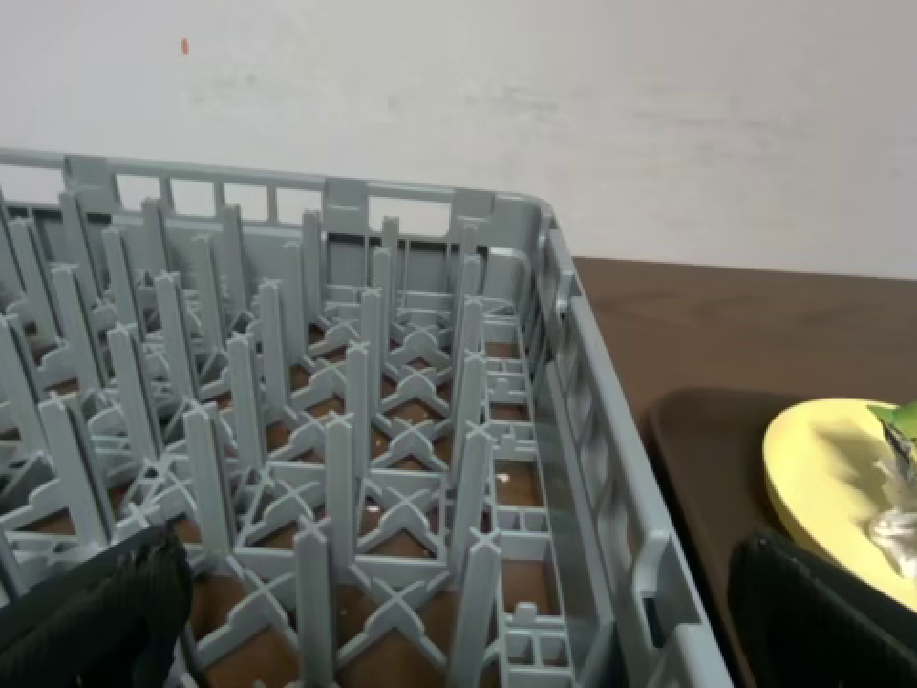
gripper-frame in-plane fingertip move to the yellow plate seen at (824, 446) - 22.6 cm right and 14.8 cm down
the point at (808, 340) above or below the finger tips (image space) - above
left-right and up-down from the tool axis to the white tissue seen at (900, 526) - 23.0 cm right and 15.0 cm down
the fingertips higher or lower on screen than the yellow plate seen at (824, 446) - lower
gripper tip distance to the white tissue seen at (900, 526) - 32.4 cm
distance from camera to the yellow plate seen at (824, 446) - 37.6 cm
